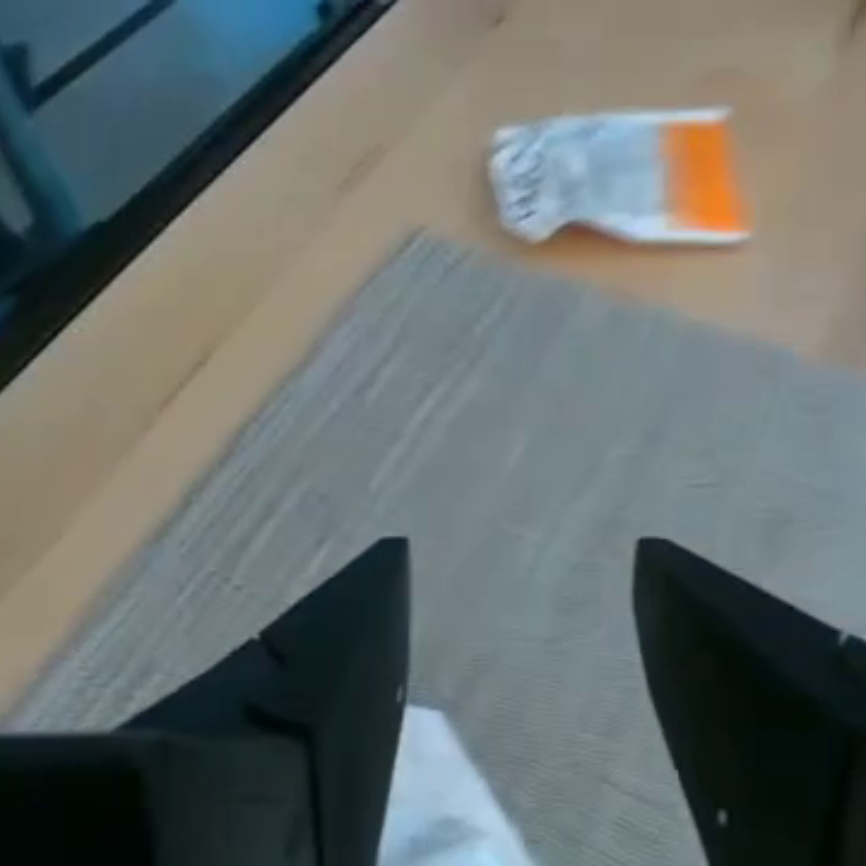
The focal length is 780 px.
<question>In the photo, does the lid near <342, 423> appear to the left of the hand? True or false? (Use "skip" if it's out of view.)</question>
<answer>skip</answer>
